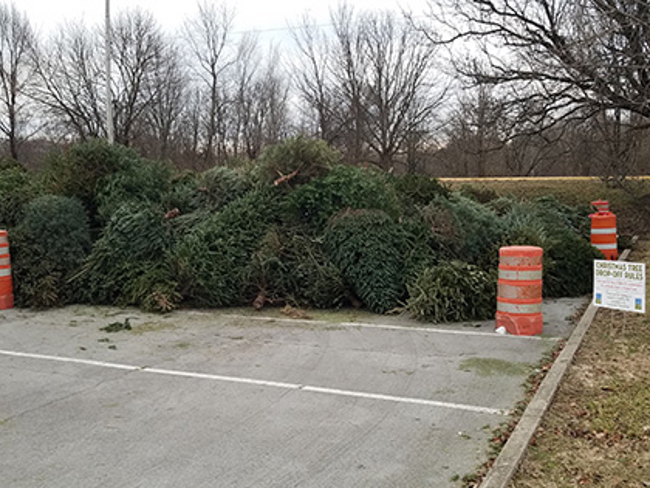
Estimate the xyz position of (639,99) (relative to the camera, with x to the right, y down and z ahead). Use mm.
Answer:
(7374, -3386, 15385)

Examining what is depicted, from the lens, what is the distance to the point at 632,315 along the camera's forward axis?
8898mm

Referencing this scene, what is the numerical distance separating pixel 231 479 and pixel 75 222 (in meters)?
8.41

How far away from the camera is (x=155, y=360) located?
7.30 metres

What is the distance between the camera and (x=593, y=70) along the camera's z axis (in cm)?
1138

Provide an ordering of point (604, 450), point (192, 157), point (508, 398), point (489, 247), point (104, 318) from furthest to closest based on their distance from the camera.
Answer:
point (192, 157) > point (489, 247) > point (104, 318) > point (508, 398) > point (604, 450)

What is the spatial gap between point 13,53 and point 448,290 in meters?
46.5

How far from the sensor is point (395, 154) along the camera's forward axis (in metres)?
30.3

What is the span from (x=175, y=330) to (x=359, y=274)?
119 inches

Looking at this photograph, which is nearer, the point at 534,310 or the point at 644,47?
the point at 534,310

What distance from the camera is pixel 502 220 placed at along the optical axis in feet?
39.4

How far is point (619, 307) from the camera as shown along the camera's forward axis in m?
7.39

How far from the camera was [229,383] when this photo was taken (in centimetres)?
638

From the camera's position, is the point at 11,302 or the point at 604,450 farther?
the point at 11,302

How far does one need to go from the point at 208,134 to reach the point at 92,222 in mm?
29426

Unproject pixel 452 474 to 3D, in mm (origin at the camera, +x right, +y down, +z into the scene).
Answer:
(848, 1541, 4272)

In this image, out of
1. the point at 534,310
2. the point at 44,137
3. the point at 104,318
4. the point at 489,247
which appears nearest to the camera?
the point at 534,310

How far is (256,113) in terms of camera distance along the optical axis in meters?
39.7

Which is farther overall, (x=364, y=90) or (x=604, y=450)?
(x=364, y=90)

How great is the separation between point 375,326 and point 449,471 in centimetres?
474

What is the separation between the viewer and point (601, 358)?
22.5 ft

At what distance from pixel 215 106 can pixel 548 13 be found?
25.8 m

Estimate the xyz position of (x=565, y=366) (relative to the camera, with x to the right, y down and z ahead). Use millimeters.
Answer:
(2391, 1221, 6472)
